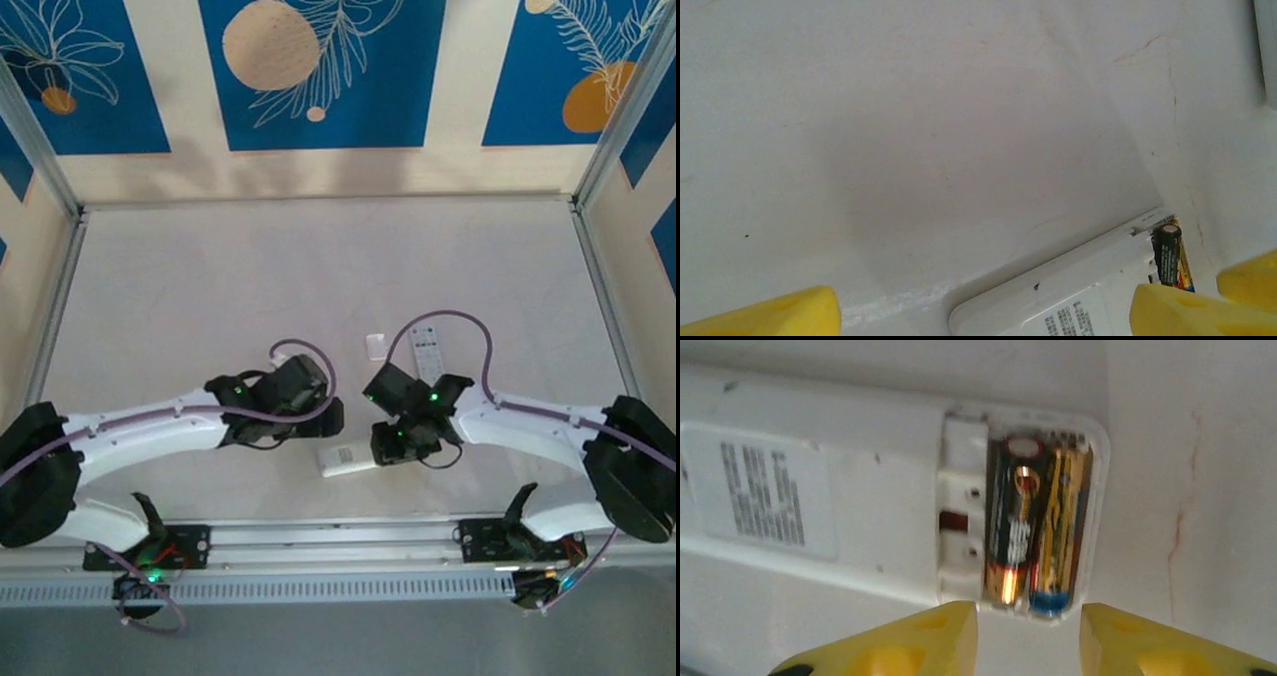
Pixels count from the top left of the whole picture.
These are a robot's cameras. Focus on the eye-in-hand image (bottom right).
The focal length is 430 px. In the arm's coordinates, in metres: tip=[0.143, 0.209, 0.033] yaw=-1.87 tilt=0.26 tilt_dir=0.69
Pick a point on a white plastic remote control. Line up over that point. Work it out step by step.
White plastic remote control: at (875, 442)
Spot straight below the gripper: (1037, 598)
Gap right in the picture ≈ -0.036 m
Gap up in the picture ≈ 0.038 m
Picture right, in the arm's axes = (cos(yaw), sin(yaw)) = (cos(-1.87), sin(-1.87)) = (-0.295, -0.956)
Picture up, in the arm's axes = (-sin(yaw), cos(yaw)) = (0.956, -0.295)
Move = gap right × picture right + gap up × picture up = -0.036 × (-0.295, -0.956) + 0.038 × (0.956, -0.295) = (0.047, 0.023) m
New position = tip + move = (0.143, 0.209) + (0.047, 0.023) = (0.190, 0.232) m
Length of the move = √(0.047² + 0.023²) = 0.052 m
Lined up before moving (within 0.02 m)? 0.052 ≥ 0.02, so no
